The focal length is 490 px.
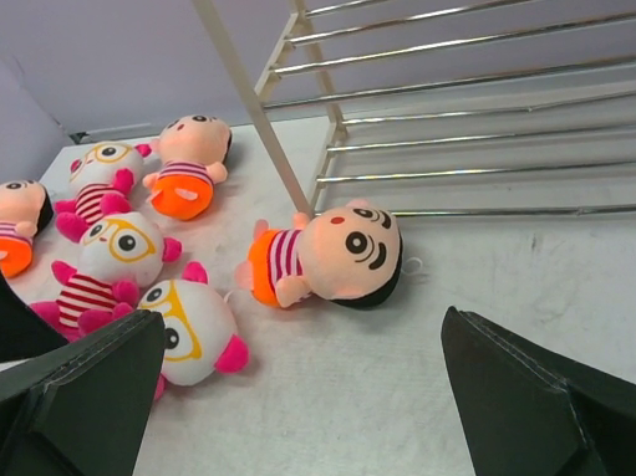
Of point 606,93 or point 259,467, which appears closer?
point 259,467

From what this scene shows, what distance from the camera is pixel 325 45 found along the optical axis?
0.70 meters

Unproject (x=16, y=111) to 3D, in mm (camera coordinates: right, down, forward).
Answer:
(-573, -241, 913)

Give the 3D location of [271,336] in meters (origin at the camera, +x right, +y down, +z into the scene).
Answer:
(-0.051, 0.109, 0.540)

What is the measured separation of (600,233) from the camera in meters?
0.49

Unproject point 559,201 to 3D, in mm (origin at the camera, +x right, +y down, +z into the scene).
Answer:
(259, -38, 532)

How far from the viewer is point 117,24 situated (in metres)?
0.77

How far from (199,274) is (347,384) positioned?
21.2 cm

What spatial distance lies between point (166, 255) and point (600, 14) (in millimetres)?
600

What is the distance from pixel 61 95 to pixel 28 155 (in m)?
0.14

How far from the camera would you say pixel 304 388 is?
489mm

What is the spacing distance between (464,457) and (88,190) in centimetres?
61.9

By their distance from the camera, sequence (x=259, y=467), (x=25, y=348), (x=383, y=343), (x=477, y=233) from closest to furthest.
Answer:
(x=25, y=348) < (x=259, y=467) < (x=383, y=343) < (x=477, y=233)

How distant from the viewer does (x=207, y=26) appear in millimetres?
412

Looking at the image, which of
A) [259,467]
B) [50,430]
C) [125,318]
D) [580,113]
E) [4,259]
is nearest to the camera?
[50,430]

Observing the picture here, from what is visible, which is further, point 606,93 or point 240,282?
point 606,93

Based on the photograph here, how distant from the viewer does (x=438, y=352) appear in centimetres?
46.9

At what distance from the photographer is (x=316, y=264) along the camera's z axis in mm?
478

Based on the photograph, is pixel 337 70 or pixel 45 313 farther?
pixel 337 70

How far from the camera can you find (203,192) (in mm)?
671

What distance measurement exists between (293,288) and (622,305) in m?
0.30

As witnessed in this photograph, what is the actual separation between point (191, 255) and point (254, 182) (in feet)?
0.47

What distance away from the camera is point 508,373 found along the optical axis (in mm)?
101
